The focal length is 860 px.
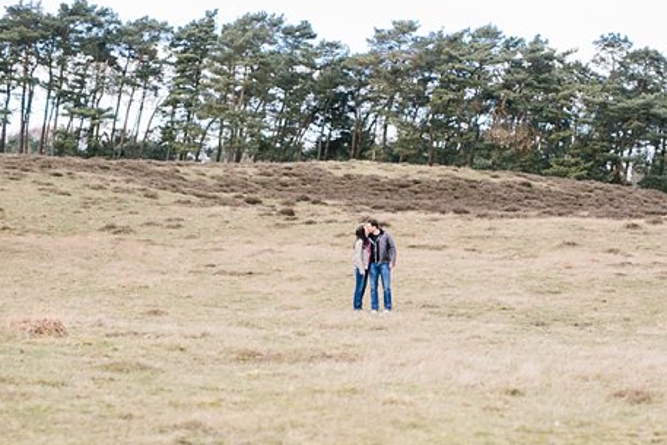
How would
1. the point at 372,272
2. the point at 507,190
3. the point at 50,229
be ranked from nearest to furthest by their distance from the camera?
the point at 372,272 → the point at 50,229 → the point at 507,190

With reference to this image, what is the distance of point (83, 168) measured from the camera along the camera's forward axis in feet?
177

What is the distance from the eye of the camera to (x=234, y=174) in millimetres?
58988

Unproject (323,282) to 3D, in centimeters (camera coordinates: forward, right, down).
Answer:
(2570, -30, 178)

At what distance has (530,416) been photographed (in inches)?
393

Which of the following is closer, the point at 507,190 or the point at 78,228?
the point at 78,228

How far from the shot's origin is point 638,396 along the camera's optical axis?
436 inches

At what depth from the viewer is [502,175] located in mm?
69202

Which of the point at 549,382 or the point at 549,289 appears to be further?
the point at 549,289

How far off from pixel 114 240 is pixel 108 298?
12.7m

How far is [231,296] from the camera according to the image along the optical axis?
2300 centimetres

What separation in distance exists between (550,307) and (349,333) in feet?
24.0

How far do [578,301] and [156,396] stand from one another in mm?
14940

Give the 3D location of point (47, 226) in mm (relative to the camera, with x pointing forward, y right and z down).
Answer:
(36937, -12056, 195)

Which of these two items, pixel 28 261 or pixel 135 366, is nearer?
pixel 135 366

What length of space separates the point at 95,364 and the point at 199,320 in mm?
6203

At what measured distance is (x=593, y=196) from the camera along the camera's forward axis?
197 ft

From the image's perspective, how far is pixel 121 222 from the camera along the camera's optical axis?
38.8 m

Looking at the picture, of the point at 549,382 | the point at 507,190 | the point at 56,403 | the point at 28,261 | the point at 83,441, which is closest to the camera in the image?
the point at 83,441

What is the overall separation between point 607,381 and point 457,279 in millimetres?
14247

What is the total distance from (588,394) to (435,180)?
167 ft

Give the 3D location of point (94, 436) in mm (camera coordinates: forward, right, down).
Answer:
(8762, -2410, 2164)

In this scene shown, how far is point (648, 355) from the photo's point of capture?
14.5m
